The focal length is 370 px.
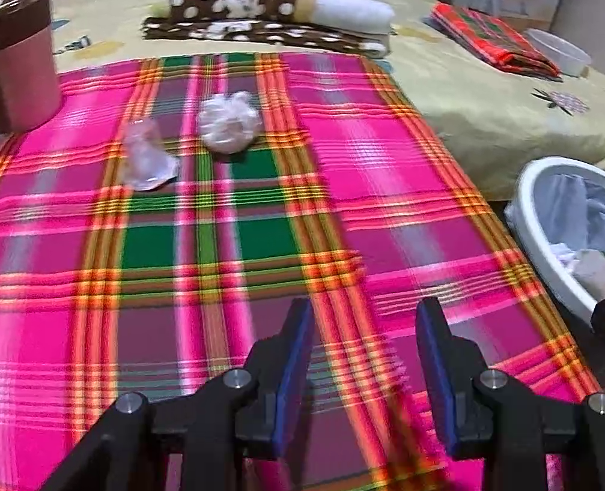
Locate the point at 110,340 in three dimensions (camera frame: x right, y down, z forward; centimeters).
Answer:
(-10.5, 5.2, 17.6)

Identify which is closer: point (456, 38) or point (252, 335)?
point (252, 335)

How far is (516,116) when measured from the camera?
0.559 m

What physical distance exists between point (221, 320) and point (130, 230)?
91 millimetres

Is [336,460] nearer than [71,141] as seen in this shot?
Yes

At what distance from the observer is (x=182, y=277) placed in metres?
0.207

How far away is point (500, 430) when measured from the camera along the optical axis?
6.0 cm

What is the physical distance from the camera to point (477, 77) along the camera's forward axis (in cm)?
63.6

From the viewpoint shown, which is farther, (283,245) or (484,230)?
(484,230)

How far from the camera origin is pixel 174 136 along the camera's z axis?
0.293m

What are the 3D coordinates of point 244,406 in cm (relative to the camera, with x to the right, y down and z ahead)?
(-1.4, 3.7, 7.9)

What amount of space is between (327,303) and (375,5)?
24.66 inches

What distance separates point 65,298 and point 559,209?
468 mm

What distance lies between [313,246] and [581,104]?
85.9 cm

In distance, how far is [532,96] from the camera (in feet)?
2.044

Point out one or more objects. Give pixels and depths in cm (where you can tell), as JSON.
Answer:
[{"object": "crumpled white paper ball", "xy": [229, 122], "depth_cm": 25.4}, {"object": "white bin", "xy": [540, 190]}, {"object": "brown lid", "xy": [16, 18]}, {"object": "pink plaid tablecloth", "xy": [188, 256], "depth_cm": 21.7}, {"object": "yellow-sheeted bed", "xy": [519, 112], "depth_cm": 56.6}, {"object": "clear plastic scrap", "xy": [148, 160]}]

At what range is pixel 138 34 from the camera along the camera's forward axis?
2.063ft

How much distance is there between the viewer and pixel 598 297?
0.208m
